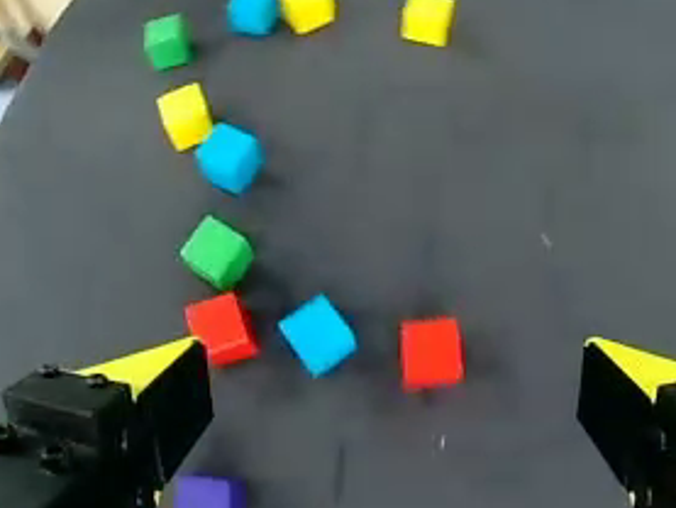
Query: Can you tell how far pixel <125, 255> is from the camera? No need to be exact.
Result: 33 cm
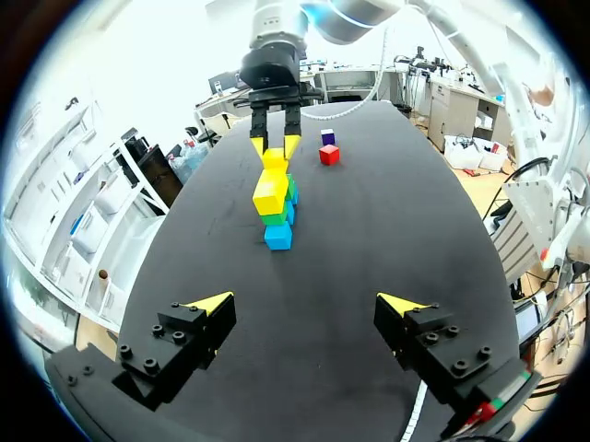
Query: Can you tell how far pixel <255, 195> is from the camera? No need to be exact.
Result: 23 cm
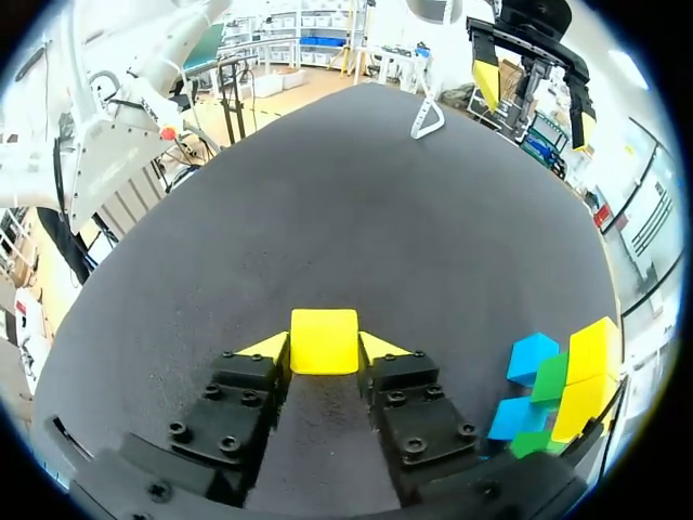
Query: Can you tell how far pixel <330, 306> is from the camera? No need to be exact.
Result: 14 cm
